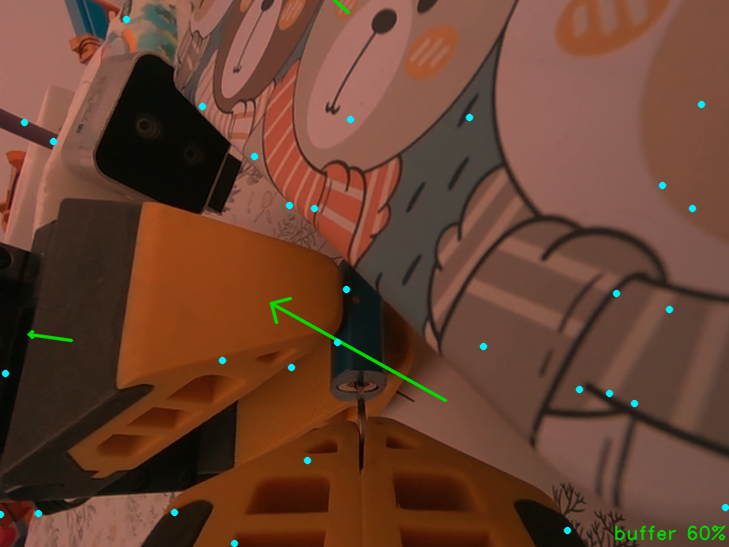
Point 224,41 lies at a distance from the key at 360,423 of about 9.4 cm.
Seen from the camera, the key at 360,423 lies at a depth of 9.1 cm.
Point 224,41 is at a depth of 11.5 cm.
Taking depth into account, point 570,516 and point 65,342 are 10.7 cm apart.
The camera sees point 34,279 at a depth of 11.6 cm.
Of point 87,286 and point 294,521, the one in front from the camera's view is point 294,521.
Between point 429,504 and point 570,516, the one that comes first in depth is point 429,504.
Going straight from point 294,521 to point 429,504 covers 2.4 cm.
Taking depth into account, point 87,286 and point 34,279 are 3.9 cm apart.
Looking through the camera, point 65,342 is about 8.8 cm away.
